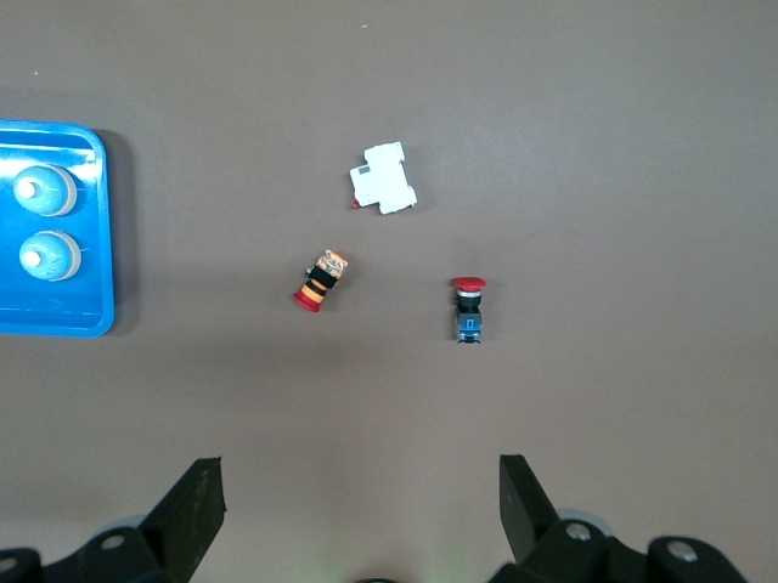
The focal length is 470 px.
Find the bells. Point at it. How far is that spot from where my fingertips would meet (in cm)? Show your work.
Where the fingertips would meet: pixel (360, 464), depth ≈ 16.4 cm
Bells: pixel (43, 190), depth ≈ 56.0 cm
Forward = object depth − fingertip depth = 56.0 − 16.4 = 39.6 cm
Right of the fingertips ≈ -40.8 cm
Down from the fingertips ≈ -18.4 cm
Straight-line distance = √(forward² + right² + down²) = √(39.6² + (-40.8)² + (-18.4)²) = 59.8 cm
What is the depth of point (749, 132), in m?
0.56
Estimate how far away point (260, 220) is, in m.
0.60
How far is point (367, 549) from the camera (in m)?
0.68
